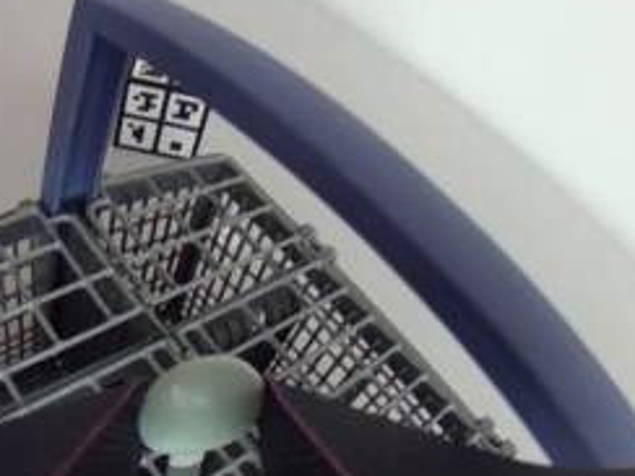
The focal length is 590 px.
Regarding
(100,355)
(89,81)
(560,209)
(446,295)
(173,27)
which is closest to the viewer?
(446,295)

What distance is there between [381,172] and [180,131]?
31.9cm

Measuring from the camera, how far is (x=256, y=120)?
104 mm

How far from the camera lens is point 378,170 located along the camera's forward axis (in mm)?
98

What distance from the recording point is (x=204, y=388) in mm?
104

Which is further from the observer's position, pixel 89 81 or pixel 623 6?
pixel 623 6

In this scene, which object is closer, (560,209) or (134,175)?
(134,175)

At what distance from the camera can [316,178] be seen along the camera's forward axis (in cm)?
9.9

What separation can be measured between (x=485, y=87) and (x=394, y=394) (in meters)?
0.52

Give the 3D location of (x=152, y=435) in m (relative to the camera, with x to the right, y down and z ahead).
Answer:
(-0.030, 0.038, 0.104)

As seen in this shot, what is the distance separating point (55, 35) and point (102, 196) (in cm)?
35.6

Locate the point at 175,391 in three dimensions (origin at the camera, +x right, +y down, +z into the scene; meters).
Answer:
(-0.025, 0.028, 0.104)

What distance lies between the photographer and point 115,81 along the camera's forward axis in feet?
0.50

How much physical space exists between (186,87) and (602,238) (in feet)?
1.88

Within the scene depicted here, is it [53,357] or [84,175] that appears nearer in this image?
[53,357]

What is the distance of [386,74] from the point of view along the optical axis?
634 millimetres

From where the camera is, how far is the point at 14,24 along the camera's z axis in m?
0.46

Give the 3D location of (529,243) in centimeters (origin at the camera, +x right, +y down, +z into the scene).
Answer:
(19.2, 0.4, 51.1)

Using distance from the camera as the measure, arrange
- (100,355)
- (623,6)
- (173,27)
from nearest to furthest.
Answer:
1. (173,27)
2. (100,355)
3. (623,6)

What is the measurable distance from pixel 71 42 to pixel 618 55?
1.813 ft

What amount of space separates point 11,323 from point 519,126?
58.5 centimetres

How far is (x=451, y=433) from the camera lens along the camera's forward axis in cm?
19.5

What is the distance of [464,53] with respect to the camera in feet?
2.07
